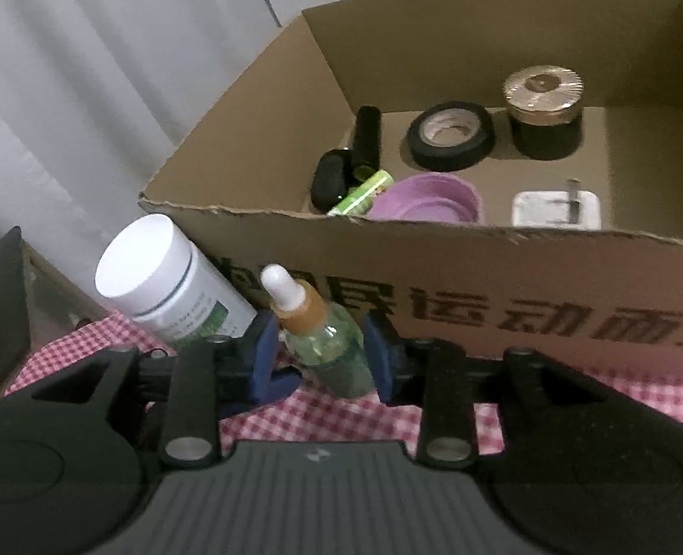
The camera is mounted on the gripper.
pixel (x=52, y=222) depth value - 90.7 cm.
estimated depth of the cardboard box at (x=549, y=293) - 14.6 cm.
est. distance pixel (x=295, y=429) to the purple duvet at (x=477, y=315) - Can't see any purple duvet.
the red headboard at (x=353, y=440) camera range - Not found.
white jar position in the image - (x=172, y=283)
